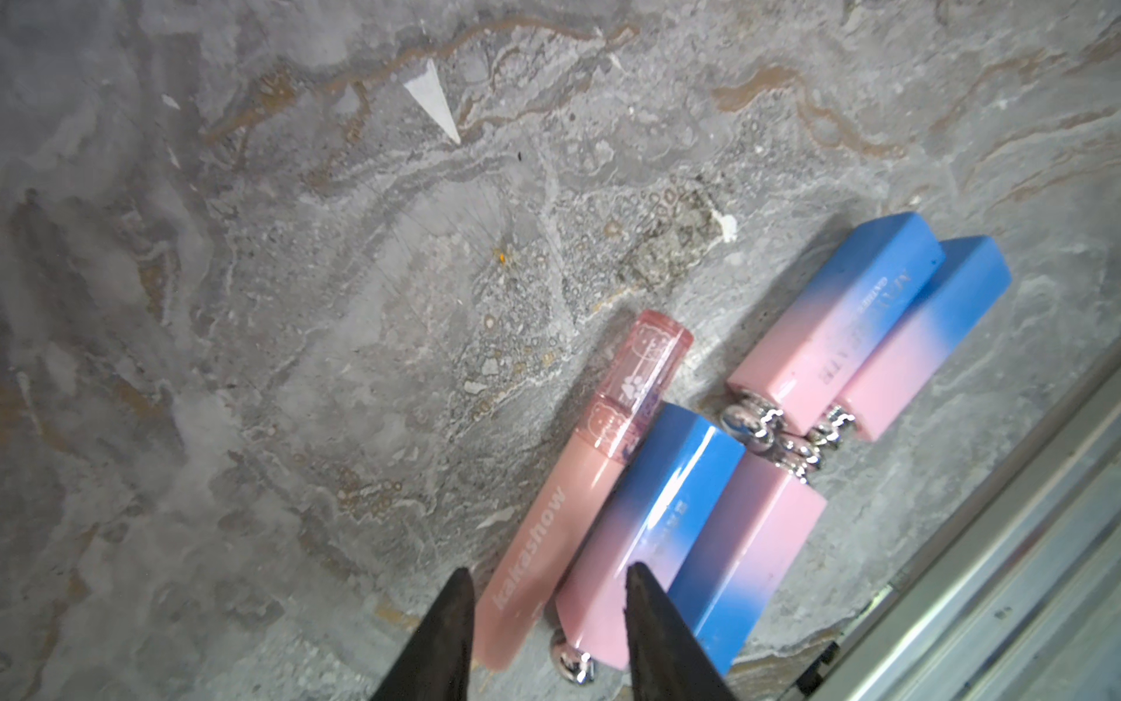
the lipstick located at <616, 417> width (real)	1.6 cm
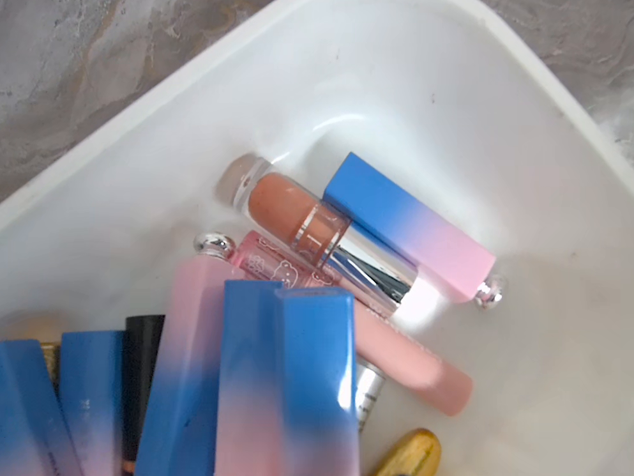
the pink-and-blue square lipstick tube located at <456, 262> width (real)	2.1 cm
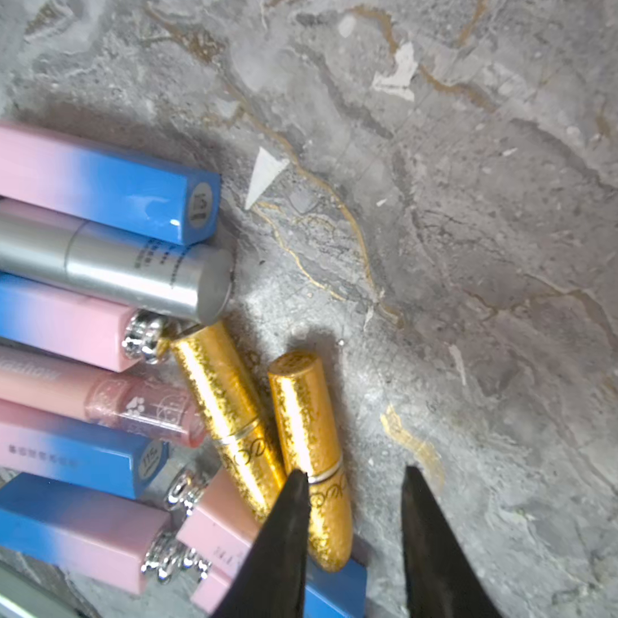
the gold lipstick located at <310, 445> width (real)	1.8 cm
